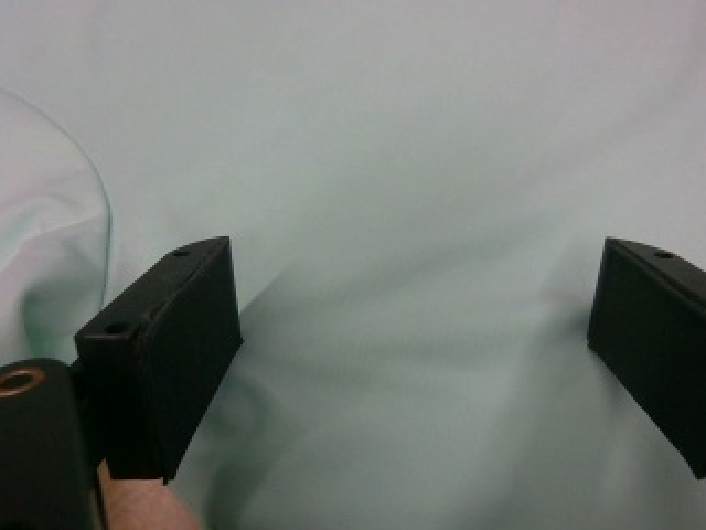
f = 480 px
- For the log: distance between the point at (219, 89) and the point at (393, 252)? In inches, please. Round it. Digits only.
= 3
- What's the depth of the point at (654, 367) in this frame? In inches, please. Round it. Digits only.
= 3
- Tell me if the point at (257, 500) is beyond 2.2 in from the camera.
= Yes.
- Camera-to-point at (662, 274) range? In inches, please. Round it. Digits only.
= 3
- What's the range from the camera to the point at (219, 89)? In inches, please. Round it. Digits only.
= 6
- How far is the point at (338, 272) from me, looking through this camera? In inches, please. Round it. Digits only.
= 5
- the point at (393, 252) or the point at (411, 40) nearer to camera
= point at (393, 252)
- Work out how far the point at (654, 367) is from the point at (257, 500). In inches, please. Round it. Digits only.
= 3
